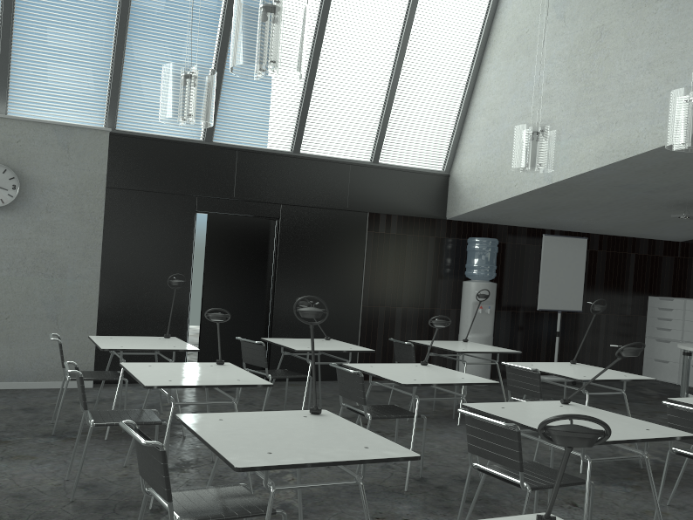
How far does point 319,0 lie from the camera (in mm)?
8220

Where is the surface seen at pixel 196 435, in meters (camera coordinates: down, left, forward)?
(0.67, 0.57, 2.96)

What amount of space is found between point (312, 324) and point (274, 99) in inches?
217

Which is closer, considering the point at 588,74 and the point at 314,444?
the point at 314,444

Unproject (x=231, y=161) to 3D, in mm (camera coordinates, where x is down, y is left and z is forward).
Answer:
(-1049, 1227, 8353)

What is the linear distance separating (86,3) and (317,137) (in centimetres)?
269

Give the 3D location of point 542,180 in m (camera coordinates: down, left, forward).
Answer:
(-0.82, -2.00, 7.89)

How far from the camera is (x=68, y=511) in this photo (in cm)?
395

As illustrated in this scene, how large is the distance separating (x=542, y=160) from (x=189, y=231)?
12.3ft

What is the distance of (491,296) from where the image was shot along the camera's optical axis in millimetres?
9225

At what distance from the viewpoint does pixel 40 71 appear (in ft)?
24.5

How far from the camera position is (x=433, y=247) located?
942 cm

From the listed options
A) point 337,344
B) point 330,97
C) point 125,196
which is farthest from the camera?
point 330,97

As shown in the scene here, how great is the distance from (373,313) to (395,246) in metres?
0.85

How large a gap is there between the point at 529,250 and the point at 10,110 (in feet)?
20.6

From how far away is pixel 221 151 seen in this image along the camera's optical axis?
8.31m

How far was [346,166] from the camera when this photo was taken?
29.3 feet

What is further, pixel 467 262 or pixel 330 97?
pixel 467 262

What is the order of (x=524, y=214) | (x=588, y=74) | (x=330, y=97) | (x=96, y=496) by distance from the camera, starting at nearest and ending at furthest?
1. (x=96, y=496)
2. (x=588, y=74)
3. (x=330, y=97)
4. (x=524, y=214)

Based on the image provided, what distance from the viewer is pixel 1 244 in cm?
723

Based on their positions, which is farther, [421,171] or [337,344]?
[421,171]

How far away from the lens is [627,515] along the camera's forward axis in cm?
437

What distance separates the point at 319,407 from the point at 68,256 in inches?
110
